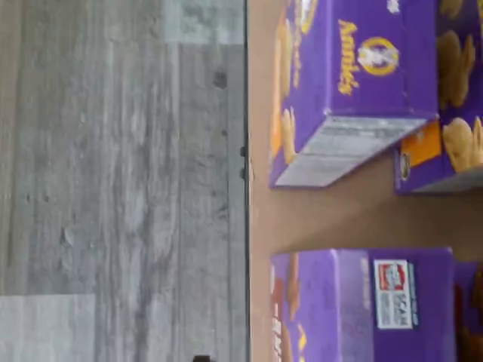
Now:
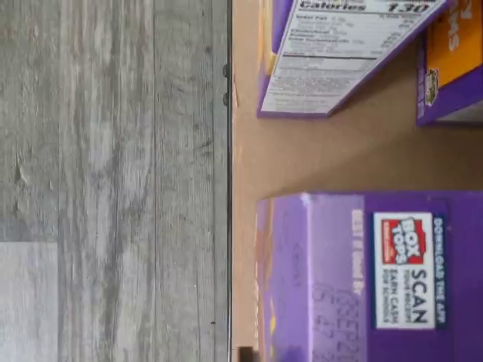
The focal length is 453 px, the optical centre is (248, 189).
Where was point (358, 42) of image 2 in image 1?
[353, 149]
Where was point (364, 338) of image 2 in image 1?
[371, 334]
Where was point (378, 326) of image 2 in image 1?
[379, 327]
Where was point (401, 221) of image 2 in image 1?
[390, 265]
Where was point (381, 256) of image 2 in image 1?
[379, 286]
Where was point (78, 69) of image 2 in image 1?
[117, 148]
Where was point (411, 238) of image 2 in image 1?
[396, 275]
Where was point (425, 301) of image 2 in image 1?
[405, 312]
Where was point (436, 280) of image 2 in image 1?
[411, 299]
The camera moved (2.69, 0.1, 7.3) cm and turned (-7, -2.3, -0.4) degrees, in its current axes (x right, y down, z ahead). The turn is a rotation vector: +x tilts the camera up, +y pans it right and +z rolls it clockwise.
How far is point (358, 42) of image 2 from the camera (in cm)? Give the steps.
Match in image 1: (353, 149)
Lens distortion: small
Corrected for the turn = (353, 149) rotated by (7, 2.3, 0.4) degrees = (375, 92)
Shift in y = 92 - 42 = 50 px
Pixels from centre = 92 - 189 = -97 px
Depth = (focal length · move down - pixels from centre · move ahead) / shift = (453 · 0.1 - (-97) · 7.3) / 50 = (45.3 - (-708.1)) / 50 = 753.4 / 50 = 15.1 cm
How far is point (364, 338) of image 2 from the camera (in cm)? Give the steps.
Match in image 1: (371, 334)
Lens distortion: small
Corrected for the turn = (371, 334) rotated by (7, 2.3, 0.4) degrees = (386, 277)
Shift in y = 277 - 338 = -61 px
Pixels from centre = 277 - 189 = 88 px
Depth = (focal length · move down - pixels from centre · move ahead) / shift = (453 · 0.1 - 88 · 7.3) / (-61) = (45.3 - 642.4) / (-61) = -597.1 / (-61) = 9.8 cm
